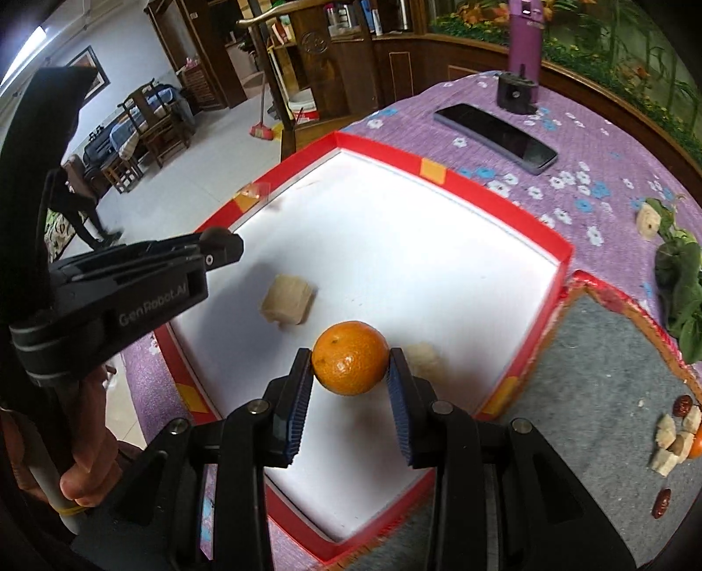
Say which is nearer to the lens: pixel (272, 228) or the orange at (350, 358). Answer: Looks like the orange at (350, 358).
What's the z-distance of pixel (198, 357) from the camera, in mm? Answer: Roughly 183 millimetres.
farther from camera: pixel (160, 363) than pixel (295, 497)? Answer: yes
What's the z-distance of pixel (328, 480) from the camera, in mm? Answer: Looks like 130 millimetres.
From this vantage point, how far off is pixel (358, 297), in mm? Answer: Its depth is about 185 millimetres.
